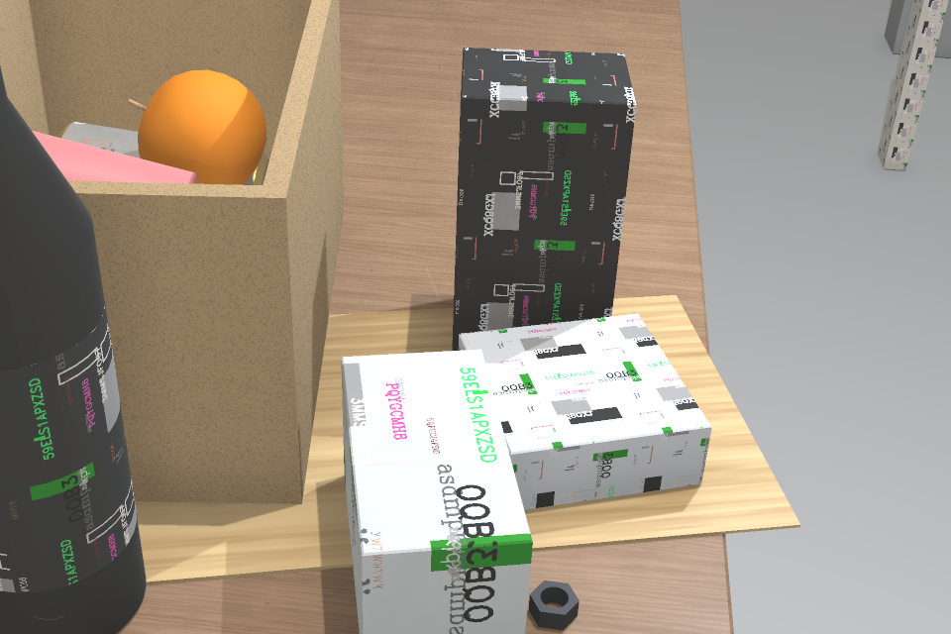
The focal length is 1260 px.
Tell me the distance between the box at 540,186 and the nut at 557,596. About 21.7 cm
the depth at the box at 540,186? About 66.3 cm
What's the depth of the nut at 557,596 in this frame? About 56.9 cm
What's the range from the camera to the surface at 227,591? About 57.0 cm
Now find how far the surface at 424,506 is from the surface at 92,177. About 24.7 cm
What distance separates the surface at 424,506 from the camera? About 51.0 cm
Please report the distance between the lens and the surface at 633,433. About 61.2 cm
